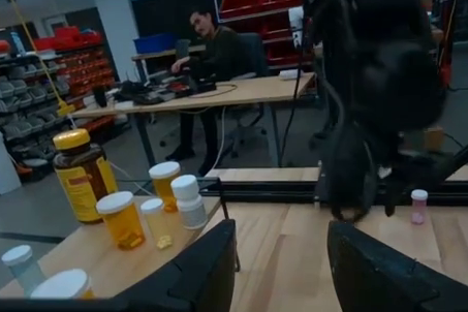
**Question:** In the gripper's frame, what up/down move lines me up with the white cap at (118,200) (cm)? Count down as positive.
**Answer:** 11.2

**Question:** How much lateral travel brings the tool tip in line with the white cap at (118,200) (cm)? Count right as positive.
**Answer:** -18.6

